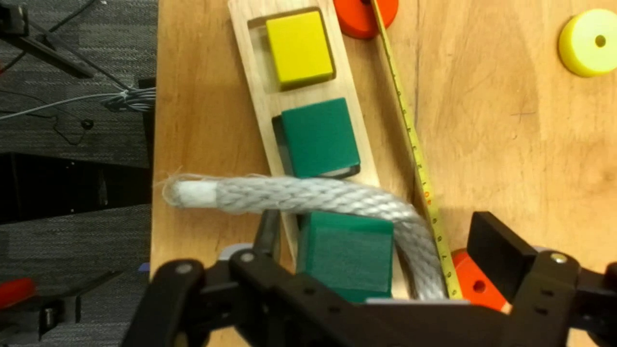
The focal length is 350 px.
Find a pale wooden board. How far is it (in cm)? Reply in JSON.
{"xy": [260, 80], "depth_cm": 18.0}
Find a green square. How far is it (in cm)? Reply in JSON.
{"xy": [315, 124], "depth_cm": 16.7}
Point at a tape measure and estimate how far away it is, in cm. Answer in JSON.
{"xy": [422, 182], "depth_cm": 18.7}
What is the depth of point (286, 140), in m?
0.169
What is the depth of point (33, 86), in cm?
103.1
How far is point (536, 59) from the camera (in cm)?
20.8
